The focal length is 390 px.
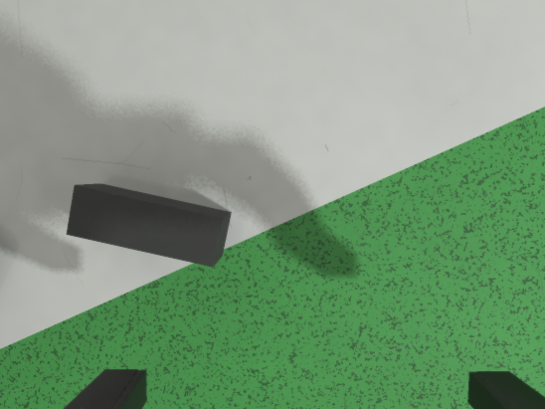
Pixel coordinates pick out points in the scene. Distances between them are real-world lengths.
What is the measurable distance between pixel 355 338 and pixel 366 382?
2.1 centimetres

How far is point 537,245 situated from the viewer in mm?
161

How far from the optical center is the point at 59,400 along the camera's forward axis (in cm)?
17.7

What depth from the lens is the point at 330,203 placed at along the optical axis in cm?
16.4

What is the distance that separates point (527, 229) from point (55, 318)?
20.7cm

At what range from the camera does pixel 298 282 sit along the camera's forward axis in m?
0.167

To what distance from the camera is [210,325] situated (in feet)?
0.559

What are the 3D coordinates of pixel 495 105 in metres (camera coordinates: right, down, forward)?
(0.090, -0.040, 0.155)

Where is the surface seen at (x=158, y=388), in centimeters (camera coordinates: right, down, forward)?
(-5.1, 8.3, 17.4)

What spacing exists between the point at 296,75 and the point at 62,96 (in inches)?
3.85

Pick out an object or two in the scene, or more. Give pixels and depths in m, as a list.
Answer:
- block (148, 223): 0.144 m

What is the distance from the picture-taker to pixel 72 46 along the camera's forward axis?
0.161 m

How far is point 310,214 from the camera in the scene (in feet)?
0.539

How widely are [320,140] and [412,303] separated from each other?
0.080m

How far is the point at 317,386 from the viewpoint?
170 millimetres
